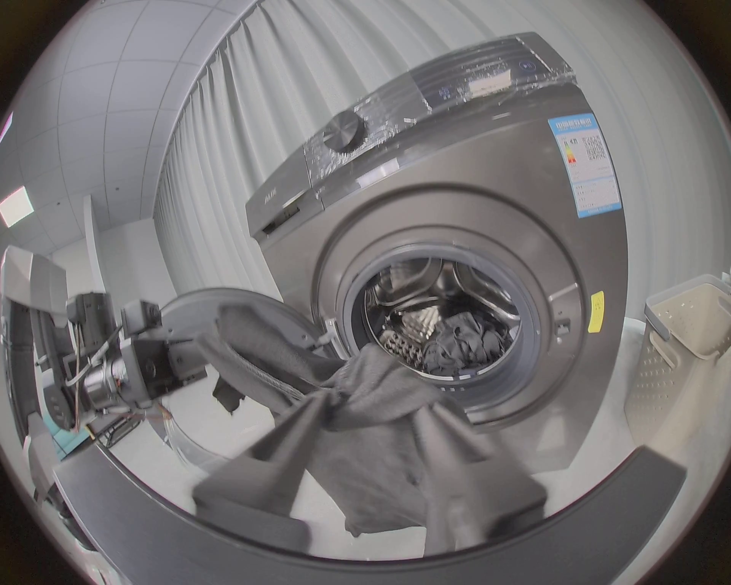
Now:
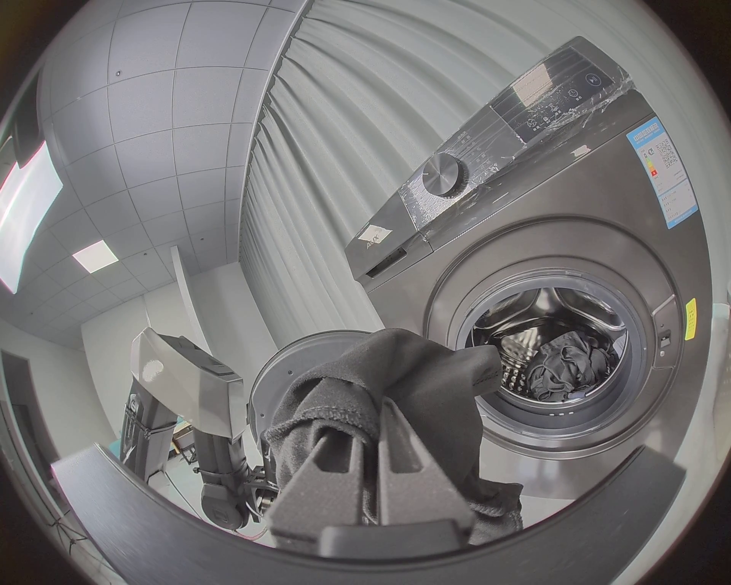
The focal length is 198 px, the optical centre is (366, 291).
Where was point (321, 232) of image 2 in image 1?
[241, 192]
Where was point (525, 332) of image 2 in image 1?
[426, 312]
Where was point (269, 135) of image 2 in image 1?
[213, 81]
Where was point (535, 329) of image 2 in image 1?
[435, 309]
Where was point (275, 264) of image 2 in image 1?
[189, 224]
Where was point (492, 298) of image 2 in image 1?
[378, 263]
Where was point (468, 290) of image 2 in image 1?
[356, 254]
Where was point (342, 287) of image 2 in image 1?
[255, 254]
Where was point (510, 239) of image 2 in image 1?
[400, 204]
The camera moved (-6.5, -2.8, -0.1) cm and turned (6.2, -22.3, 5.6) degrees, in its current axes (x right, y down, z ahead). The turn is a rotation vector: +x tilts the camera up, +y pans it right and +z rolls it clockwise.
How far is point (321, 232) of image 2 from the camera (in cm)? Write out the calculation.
In image 1: (241, 192)
Lens distortion: too large to triangulate
Estimated depth ≈ 136.8 cm
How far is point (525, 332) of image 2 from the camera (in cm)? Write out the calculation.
In image 1: (426, 312)
Lens distortion: too large to triangulate
Estimated depth ≈ 48.6 cm
